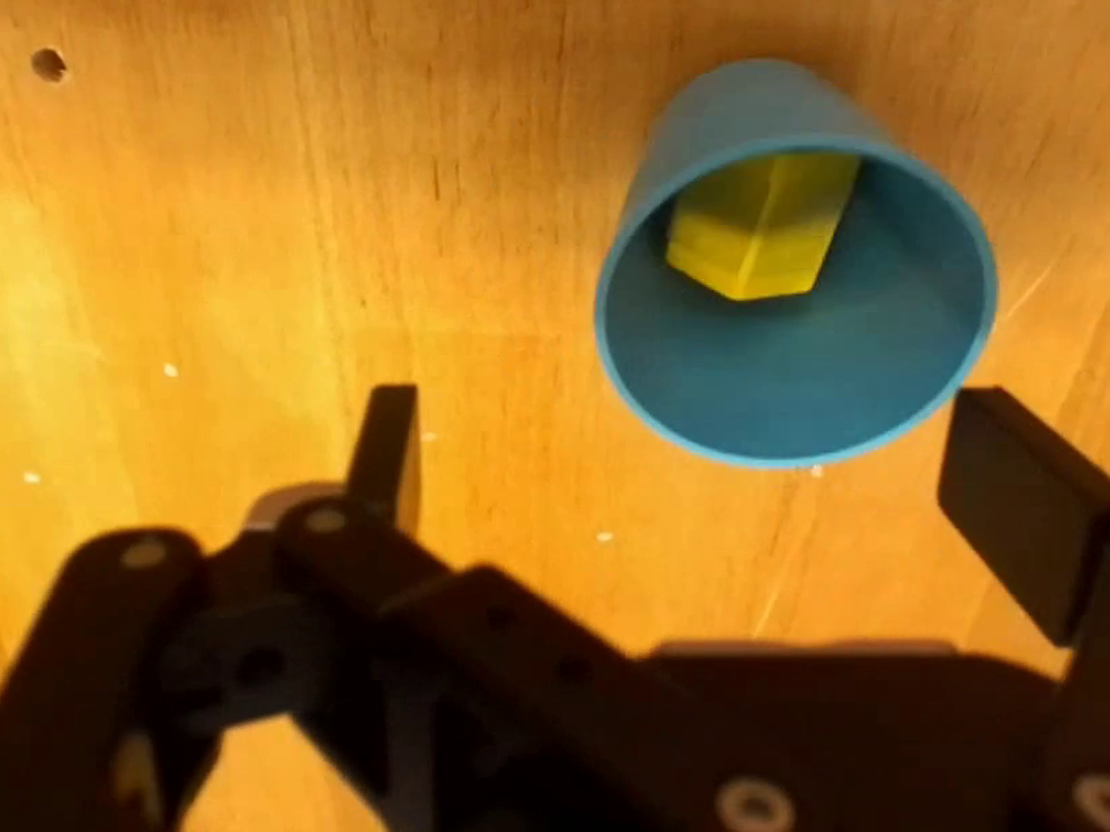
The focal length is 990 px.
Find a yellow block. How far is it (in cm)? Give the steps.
Location: (758, 213)
Edge pixels: (671, 226), (836, 226)
Size in the image = 836 − 671 = 165 px
True size ≈ 3.8 cm
Depth = focal length × true size ÷ size in the image = 990 × 3.8 ÷ 165 = 22.8 cm
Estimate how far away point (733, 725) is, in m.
0.075
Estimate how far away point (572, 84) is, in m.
0.269
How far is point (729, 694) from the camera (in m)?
0.088
